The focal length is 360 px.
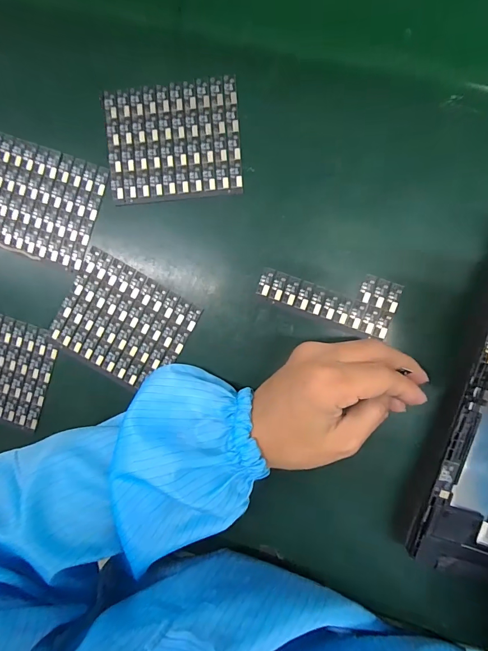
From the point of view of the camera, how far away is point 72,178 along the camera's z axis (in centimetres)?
29.0

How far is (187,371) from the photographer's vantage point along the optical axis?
0.837 feet

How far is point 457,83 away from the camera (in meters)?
0.25

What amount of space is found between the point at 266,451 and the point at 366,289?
13.6 centimetres

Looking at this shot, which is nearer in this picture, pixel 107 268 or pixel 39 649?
pixel 39 649

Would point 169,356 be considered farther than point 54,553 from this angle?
Yes

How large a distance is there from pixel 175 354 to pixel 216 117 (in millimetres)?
181

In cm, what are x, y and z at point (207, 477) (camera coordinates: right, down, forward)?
(-2.2, 9.4, 21.8)

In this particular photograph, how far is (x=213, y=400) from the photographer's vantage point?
9.44 inches

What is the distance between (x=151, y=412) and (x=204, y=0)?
0.30 meters

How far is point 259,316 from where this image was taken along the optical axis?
0.27m

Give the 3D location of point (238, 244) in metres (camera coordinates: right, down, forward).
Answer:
(-0.004, -0.061, 0.275)

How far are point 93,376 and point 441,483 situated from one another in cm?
26.8

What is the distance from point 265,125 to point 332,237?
3.80 inches

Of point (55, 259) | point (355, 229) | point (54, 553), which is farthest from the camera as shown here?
point (55, 259)

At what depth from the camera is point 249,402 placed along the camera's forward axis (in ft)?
0.78

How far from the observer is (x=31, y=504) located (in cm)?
21.9

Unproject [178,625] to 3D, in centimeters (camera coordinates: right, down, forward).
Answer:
(-3.5, 16.3, 19.1)

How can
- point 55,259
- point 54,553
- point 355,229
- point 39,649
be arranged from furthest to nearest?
point 55,259, point 355,229, point 54,553, point 39,649

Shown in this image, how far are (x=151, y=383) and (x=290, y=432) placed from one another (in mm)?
98

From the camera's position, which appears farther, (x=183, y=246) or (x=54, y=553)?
(x=183, y=246)

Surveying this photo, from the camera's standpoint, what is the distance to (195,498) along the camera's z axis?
21.4cm

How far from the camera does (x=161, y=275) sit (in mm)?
284
